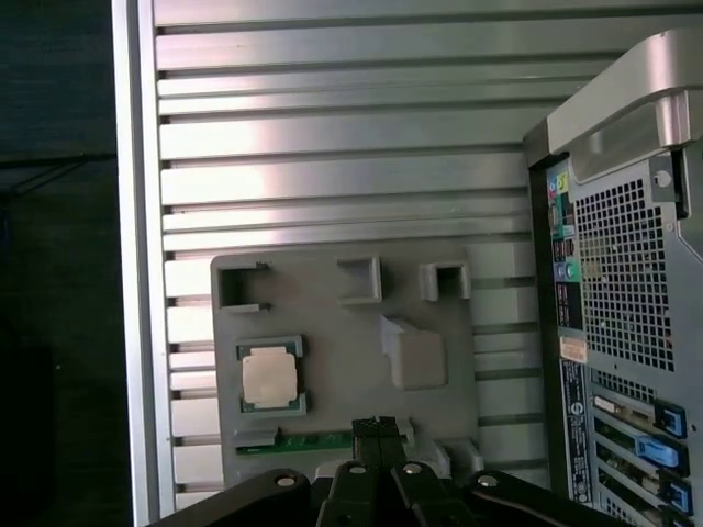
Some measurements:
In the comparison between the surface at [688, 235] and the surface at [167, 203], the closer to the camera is the surface at [688, 235].
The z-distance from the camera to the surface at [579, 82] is 38.6 cm.
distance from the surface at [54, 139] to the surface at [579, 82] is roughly 136.7 cm
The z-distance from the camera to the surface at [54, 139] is 123.6 cm.
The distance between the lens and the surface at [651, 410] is 25.8 cm.
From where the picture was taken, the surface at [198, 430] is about 37.1 cm away.
